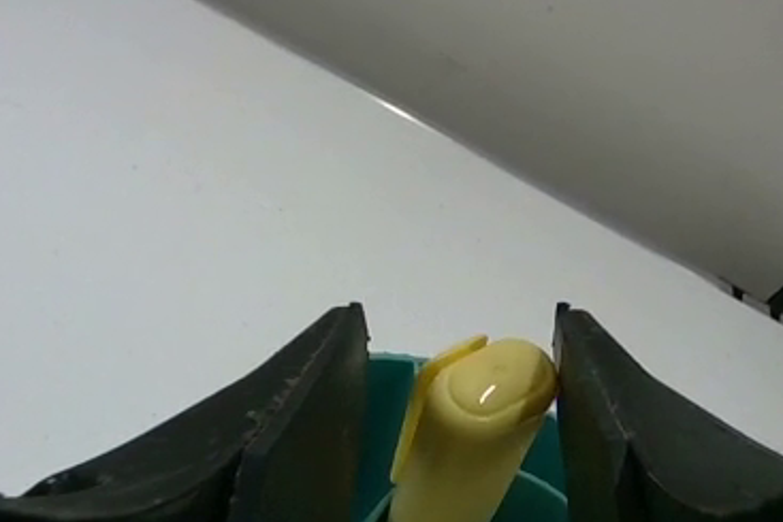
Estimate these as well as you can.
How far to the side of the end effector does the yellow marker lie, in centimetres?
right: 0.5 centimeters
